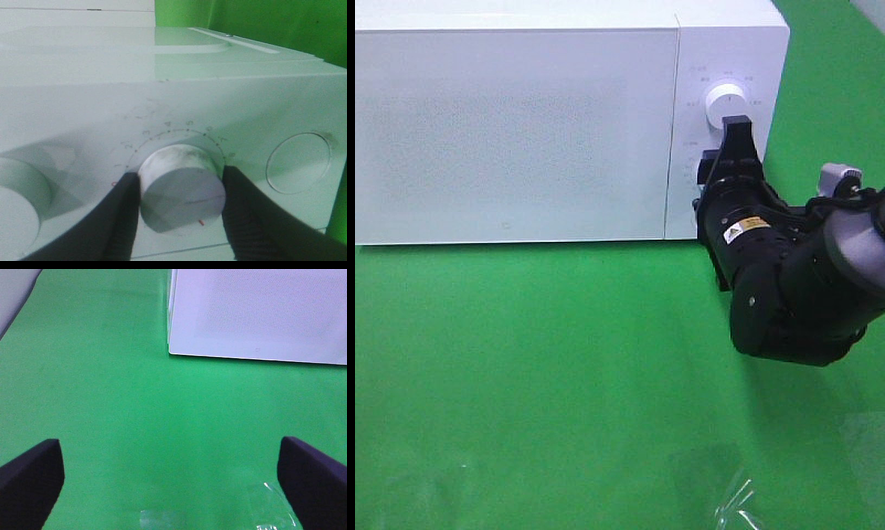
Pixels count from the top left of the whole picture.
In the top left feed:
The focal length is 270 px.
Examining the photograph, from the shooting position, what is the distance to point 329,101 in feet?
0.403

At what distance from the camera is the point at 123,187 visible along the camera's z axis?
0.101 meters

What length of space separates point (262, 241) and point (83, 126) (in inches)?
2.99

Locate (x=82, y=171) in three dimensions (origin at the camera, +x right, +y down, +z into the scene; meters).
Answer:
(-0.039, 0.021, 0.116)

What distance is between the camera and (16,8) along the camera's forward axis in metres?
0.761

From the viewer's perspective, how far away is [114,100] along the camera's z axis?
0.106m

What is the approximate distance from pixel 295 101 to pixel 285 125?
0.012m

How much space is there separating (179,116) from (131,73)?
0.027m

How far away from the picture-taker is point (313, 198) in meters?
0.143

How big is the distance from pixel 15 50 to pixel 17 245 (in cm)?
9.8

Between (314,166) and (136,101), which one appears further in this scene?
(314,166)

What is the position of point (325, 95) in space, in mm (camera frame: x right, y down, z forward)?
(67, -11, 122)

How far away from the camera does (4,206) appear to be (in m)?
0.099

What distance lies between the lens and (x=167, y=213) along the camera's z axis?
0.361 feet

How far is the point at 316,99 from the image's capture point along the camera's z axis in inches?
4.78

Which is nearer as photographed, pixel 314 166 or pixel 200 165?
pixel 200 165

